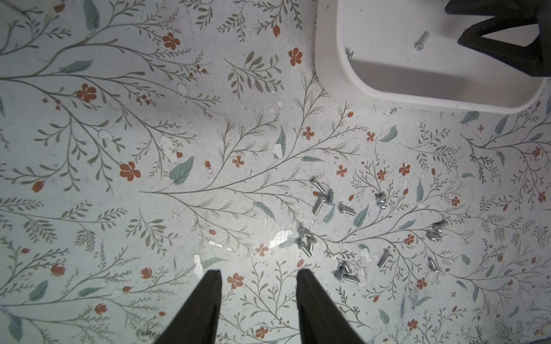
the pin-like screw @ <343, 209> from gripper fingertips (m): 0.169
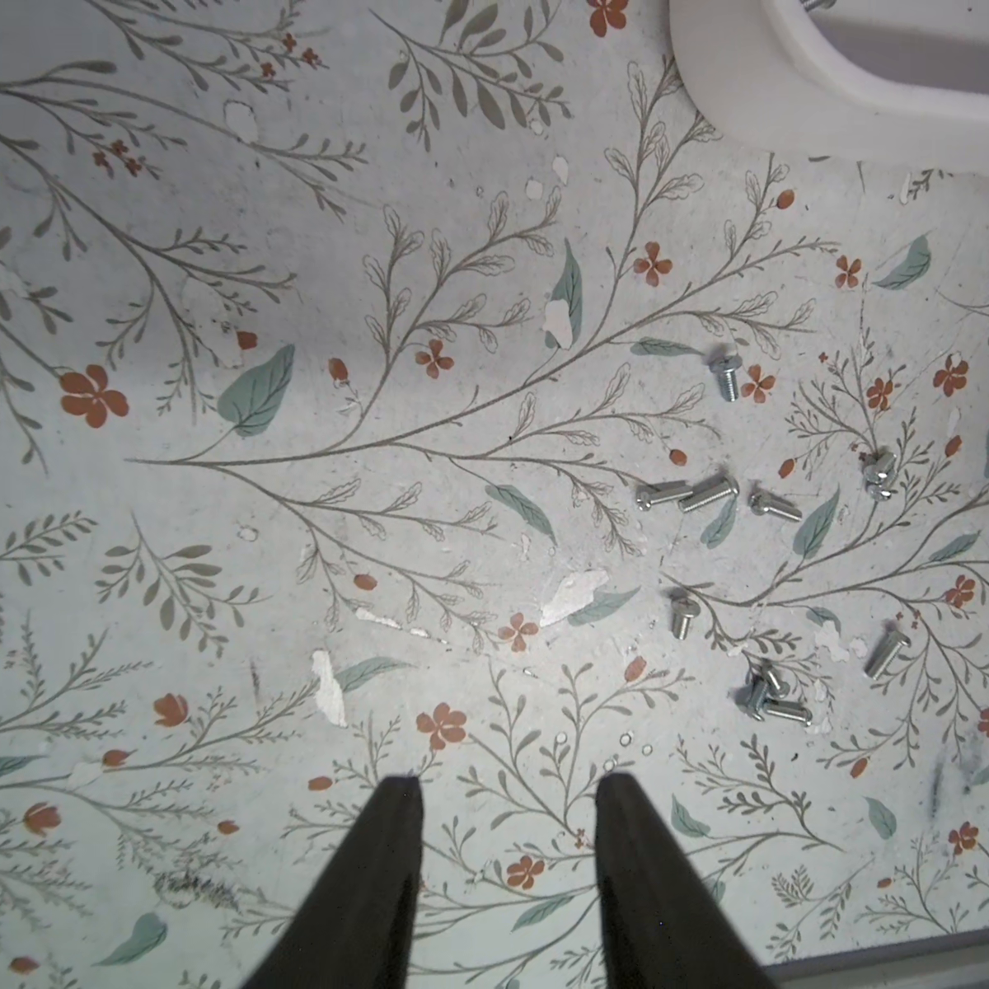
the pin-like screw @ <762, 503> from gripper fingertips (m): 0.163
